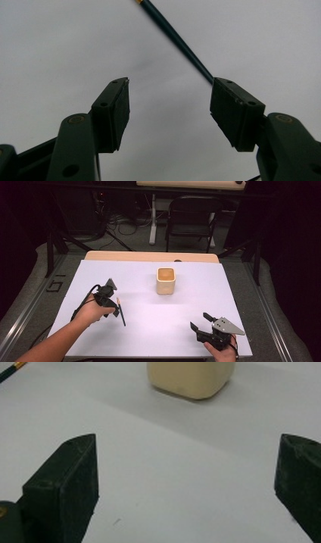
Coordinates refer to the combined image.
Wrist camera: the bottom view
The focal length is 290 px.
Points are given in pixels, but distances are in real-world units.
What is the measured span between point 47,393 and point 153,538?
8.93 inches

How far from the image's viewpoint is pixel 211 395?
0.304 meters

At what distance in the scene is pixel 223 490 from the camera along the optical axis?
0.219 metres

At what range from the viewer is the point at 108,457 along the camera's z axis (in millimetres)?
248

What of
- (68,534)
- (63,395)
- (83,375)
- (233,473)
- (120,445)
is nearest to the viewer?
(68,534)

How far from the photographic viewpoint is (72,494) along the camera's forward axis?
0.074 m

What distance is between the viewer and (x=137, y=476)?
0.231 meters

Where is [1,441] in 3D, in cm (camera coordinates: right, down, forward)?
(-14.6, -1.1, 26.7)

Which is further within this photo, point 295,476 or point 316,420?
point 316,420

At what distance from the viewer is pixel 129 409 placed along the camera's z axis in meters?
0.303

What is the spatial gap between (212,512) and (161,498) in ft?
0.123

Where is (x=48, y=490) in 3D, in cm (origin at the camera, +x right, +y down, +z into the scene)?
(-2.5, 0.9, 6.6)

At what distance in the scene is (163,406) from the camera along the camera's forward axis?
305 mm

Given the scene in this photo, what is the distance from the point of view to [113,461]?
24.5cm

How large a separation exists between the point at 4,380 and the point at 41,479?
347mm

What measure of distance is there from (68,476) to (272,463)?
20.2 centimetres

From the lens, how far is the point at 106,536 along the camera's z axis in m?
0.191

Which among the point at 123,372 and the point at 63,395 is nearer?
the point at 63,395

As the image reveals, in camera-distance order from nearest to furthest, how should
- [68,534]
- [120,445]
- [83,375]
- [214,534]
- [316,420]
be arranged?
[68,534] → [214,534] → [120,445] → [316,420] → [83,375]

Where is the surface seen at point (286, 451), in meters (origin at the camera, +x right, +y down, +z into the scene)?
(0.041, 0.000, 0.093)

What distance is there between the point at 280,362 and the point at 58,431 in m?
0.295

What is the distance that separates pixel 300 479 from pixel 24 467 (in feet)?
0.714

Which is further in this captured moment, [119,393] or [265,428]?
[119,393]
